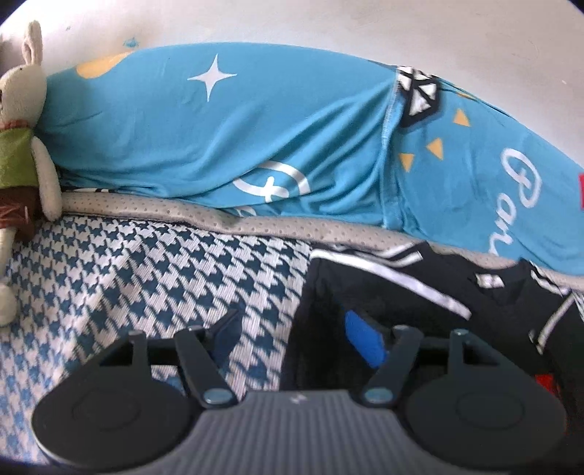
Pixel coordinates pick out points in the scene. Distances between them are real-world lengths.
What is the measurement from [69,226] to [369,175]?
0.321 metres

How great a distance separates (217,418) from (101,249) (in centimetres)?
23.0

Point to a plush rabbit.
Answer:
[18, 128]

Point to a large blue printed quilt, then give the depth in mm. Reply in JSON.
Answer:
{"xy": [237, 146], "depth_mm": 241}

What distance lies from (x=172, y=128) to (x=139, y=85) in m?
0.072

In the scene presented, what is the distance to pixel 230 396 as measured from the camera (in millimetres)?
59

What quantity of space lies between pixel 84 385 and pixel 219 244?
19.0cm

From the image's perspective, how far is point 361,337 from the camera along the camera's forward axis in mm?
110

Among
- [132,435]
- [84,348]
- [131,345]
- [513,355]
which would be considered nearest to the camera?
[132,435]

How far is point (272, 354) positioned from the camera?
0.546ft

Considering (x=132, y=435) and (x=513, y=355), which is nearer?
(x=132, y=435)

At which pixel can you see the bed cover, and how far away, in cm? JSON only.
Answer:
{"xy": [146, 278], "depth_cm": 19.3}

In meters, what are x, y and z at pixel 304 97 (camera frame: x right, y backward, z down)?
(0.006, -0.222, -0.140)

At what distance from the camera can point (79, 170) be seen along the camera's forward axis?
25.1cm

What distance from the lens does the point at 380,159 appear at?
0.779ft

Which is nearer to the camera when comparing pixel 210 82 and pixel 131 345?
pixel 131 345

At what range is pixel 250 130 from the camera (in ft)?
0.771

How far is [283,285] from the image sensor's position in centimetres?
20.7

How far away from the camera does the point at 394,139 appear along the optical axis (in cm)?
22.8

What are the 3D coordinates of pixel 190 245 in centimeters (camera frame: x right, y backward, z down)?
(-9.4, -22.7, -0.5)
